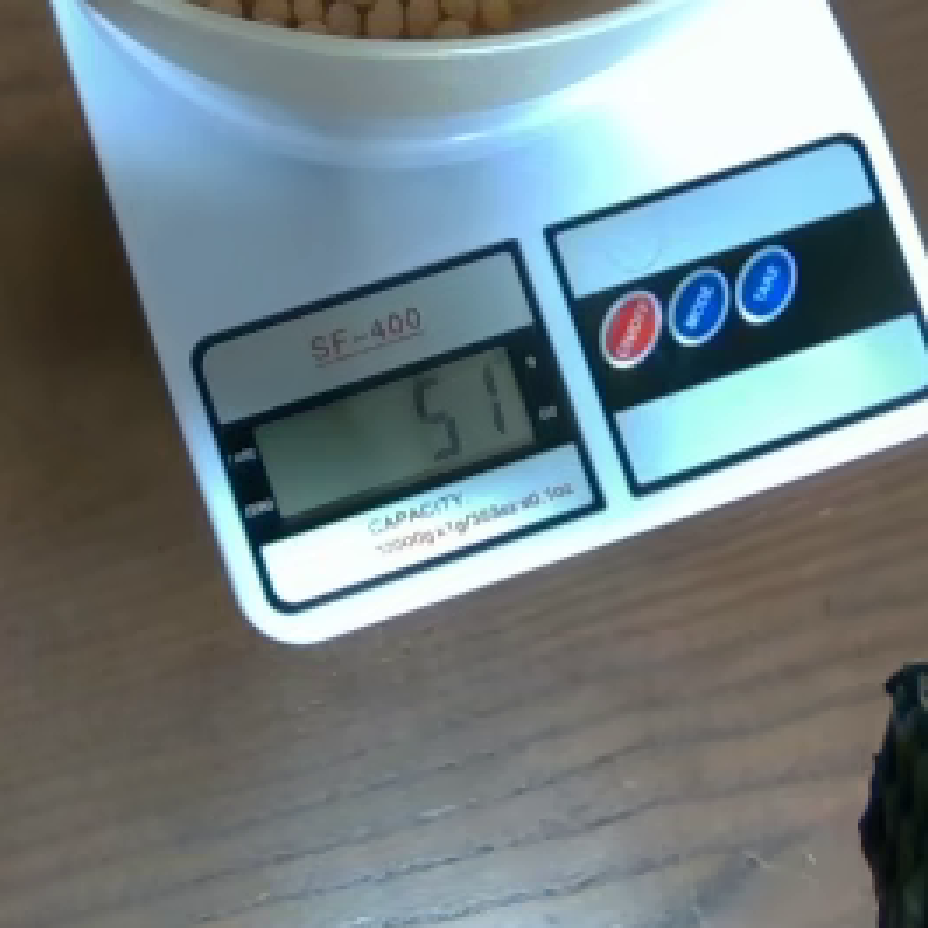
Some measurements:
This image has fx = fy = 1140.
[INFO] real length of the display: 0.051 meters
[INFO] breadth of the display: 0.020 meters
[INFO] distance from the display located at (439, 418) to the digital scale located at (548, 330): 0.027 meters
